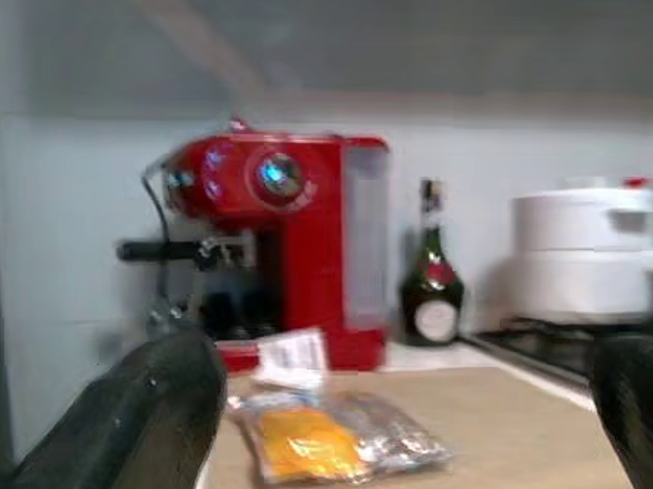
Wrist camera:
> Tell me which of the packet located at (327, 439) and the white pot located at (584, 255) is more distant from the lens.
white pot
